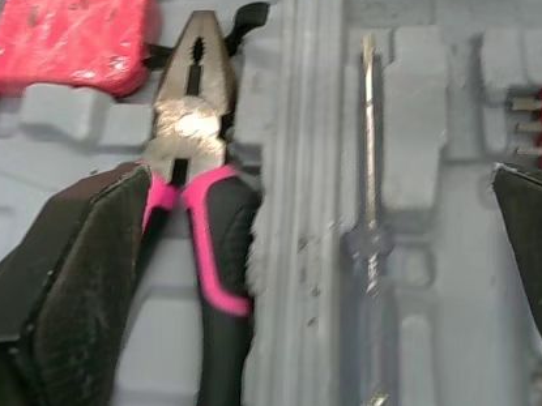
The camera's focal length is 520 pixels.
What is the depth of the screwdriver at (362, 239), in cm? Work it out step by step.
True size ≈ 1.3 cm
Edge pixels: (347, 240), (389, 238)
Size in the image = √((389 − 347)² + (240 − 238)²) = 42 px
Depth = focal length × true size ÷ size in the image = 520 × 1.3 ÷ 42 = 16.1 cm
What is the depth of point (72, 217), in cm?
7.0
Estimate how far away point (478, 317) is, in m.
0.140
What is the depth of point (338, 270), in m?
0.142
